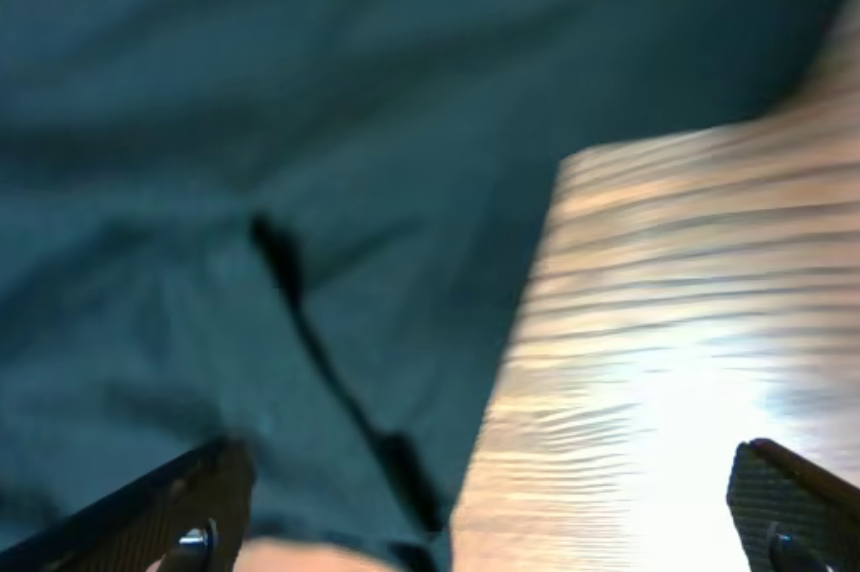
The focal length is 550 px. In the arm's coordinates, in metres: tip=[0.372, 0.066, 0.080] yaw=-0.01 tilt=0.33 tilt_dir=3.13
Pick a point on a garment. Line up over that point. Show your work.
Garment: at (264, 139)
Spot straight below the gripper: (583, 270)
Gap right in the picture ≈ -0.113 m
Gap up in the picture ≈ 0.033 m
Picture right, in the arm's axes = (cos(yaw), sin(yaw)) = (cos(-0.01), sin(-0.01)) = (1.000, -0.010)
Picture up, in the arm's axes = (-sin(yaw), cos(yaw)) = (0.010, 1.000)
Move = gap right · picture right + gap up · picture up = -0.113 · (1.000, -0.010) + 0.033 · (0.010, 1.000) = (-0.113, 0.034) m
Target = tip + move = (0.372, 0.066) + (-0.113, 0.034) = (0.259, 0.100) m
Length of the move = √((-0.113)² + 0.034²) = 0.118 m
Lined up to begin with (within 0.02 m)? 0.118 ≥ 0.02, so no
